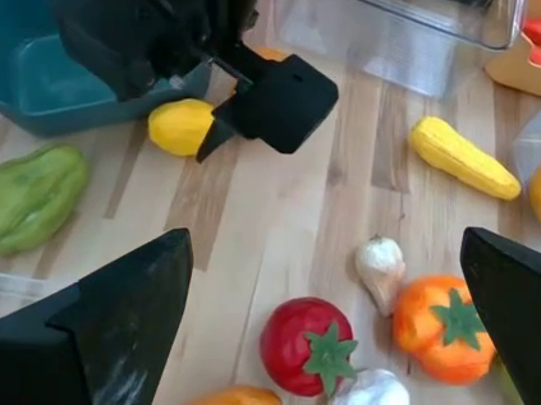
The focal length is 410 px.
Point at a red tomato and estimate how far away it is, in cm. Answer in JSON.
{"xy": [302, 336], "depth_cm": 28.0}
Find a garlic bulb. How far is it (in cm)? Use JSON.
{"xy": [379, 257], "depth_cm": 33.9}
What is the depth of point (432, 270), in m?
0.38
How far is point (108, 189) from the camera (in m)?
0.37
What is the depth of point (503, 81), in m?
0.47
